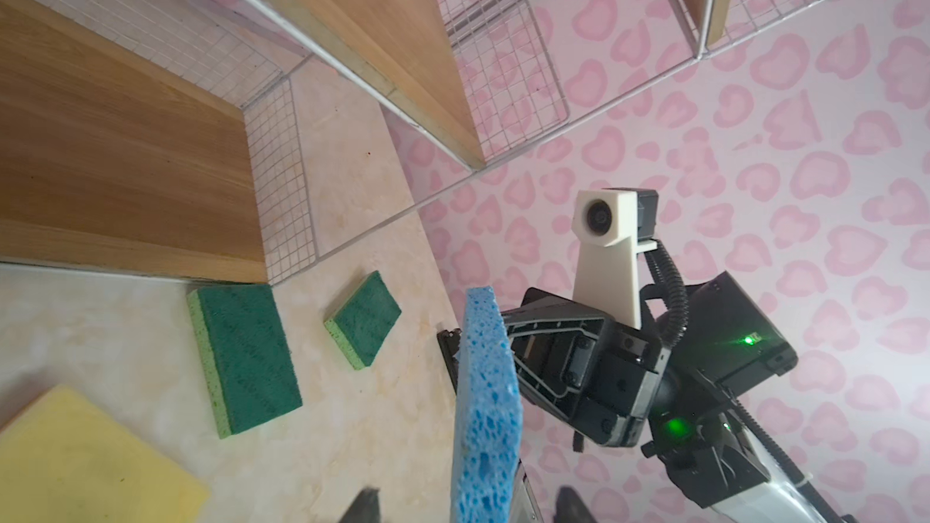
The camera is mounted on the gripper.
Q1. If you numbered the yellow sponge at (66, 493) and the green sponge at (239, 330) from left to right, which would get number 1: the yellow sponge at (66, 493) or the green sponge at (239, 330)?
A1. the yellow sponge

Q2. If the column index for the yellow sponge at (66, 493) were accidentally copied from the green sponge at (239, 330), would it be too small or too large, with columns numbered left to right?
A2. too large

Q3. If the yellow sponge at (66, 493) and the green sponge at (239, 330) were towed in a line straight toward the camera, would the green sponge at (239, 330) be in front?
A3. no

Q4. In a top-to-bottom list of what's in the photo, would the yellow sponge at (66, 493) be placed after the green sponge at (239, 330)?
A4. yes

